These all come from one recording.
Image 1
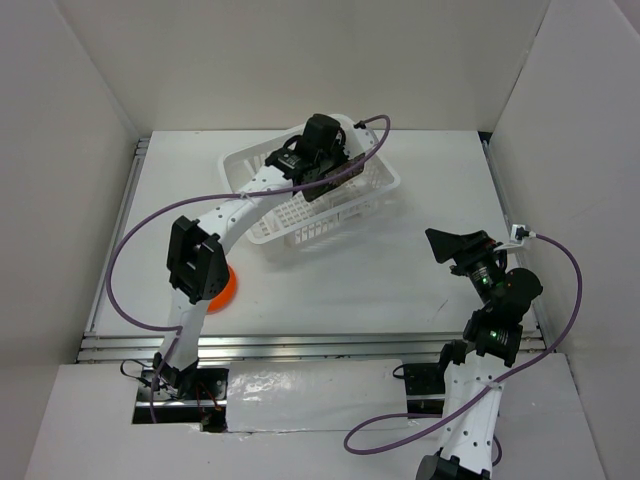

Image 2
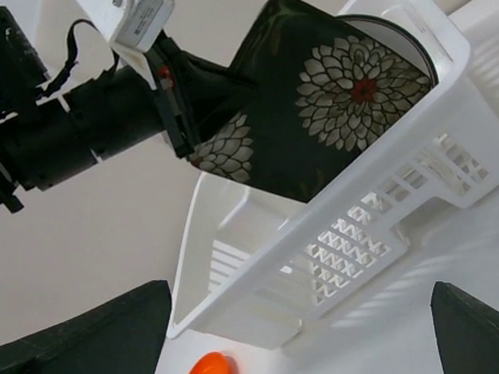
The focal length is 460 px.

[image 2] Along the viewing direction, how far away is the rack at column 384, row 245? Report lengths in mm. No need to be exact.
475 millimetres
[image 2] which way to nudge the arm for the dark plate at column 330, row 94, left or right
right
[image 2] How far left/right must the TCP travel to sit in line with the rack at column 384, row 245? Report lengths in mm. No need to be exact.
right 74 millimetres
